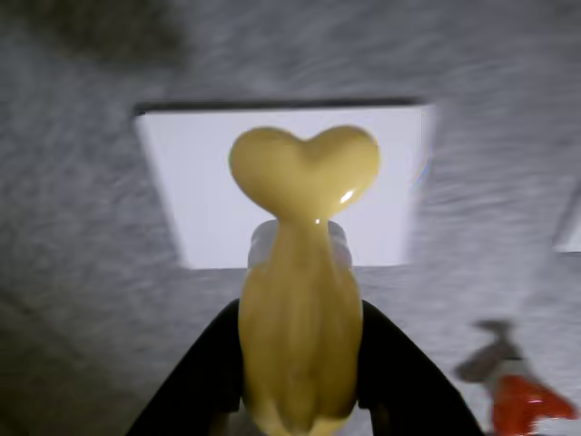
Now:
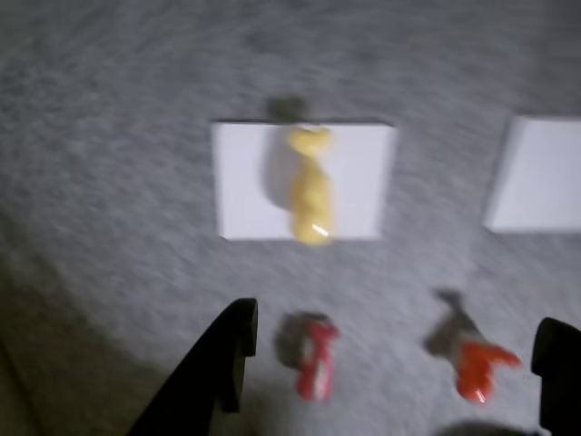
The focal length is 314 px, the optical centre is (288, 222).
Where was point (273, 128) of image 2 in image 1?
moved
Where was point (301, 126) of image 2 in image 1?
moved
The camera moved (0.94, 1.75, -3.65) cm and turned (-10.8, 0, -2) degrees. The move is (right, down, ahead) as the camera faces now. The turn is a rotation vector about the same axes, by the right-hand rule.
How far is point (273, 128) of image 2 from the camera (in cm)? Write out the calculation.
Match in image 1: it moved, so can't triangulate
Estimated depth ≈ 25.9 cm
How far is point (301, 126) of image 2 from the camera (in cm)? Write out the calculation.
Match in image 1: it moved, so can't triangulate
Estimated depth ≈ 26.1 cm
